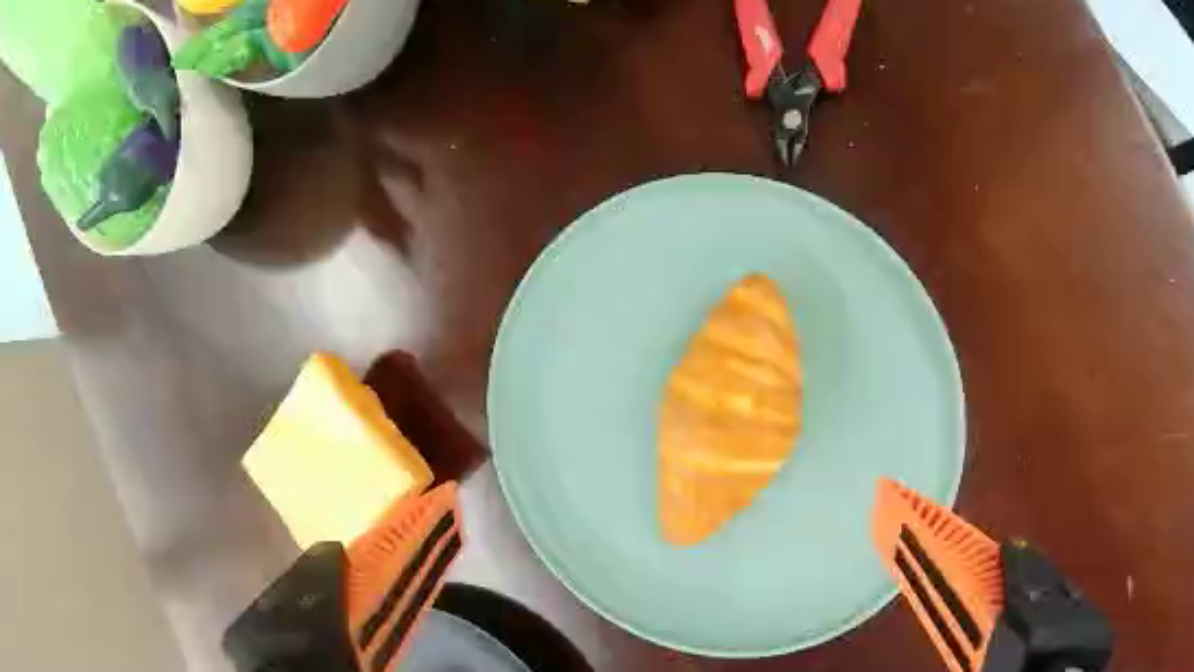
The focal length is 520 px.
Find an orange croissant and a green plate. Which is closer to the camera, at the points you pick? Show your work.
Orange croissant: at (730, 404), depth ≈ 23.8 cm
Green plate: at (605, 313), depth ≈ 29.5 cm
Depths: 23.8 < 29.5
Closer to the camera: orange croissant
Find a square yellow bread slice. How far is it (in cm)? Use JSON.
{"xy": [328, 463], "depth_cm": 33.6}
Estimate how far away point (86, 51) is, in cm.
29.9
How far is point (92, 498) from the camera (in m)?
0.646
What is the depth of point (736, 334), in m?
0.244
